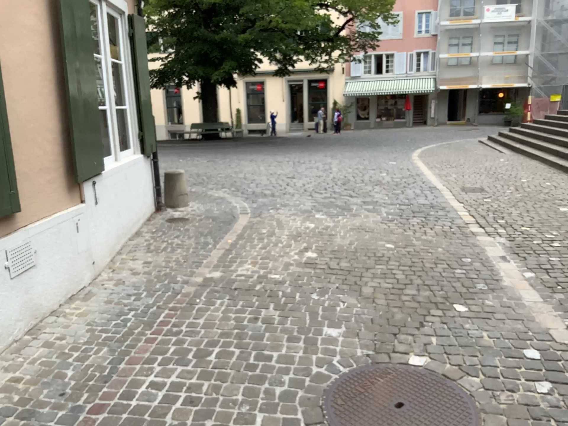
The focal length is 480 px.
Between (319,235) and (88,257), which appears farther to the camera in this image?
(319,235)

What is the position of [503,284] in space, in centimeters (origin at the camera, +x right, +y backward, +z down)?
(174, -369, 55)

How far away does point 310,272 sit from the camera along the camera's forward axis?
3.99m

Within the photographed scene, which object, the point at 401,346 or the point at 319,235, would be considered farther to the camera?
the point at 319,235

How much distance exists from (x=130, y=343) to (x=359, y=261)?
6.98ft

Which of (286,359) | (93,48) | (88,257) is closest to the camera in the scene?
(286,359)

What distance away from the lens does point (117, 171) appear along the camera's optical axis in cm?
475

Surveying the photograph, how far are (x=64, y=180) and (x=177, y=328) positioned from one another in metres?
1.41

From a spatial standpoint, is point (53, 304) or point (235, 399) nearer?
point (235, 399)

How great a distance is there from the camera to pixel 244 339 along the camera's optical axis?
292 cm

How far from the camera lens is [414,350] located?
108 inches

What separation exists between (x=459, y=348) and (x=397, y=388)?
589 mm

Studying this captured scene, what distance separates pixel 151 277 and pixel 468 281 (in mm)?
2535

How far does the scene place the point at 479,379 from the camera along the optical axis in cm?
244

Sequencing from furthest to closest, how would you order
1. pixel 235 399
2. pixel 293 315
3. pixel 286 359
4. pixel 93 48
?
pixel 93 48 > pixel 293 315 > pixel 286 359 > pixel 235 399

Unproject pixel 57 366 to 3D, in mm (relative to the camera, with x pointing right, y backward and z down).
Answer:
(-1235, -2654, 852)

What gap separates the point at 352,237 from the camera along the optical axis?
4.89 metres

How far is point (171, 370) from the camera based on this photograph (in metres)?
2.61

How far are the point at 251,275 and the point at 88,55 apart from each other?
2.52 meters

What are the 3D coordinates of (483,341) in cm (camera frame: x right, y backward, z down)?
(121, -282, 76)

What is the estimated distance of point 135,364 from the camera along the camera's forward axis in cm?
268

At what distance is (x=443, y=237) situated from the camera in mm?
4801

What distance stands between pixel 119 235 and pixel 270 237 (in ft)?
4.90
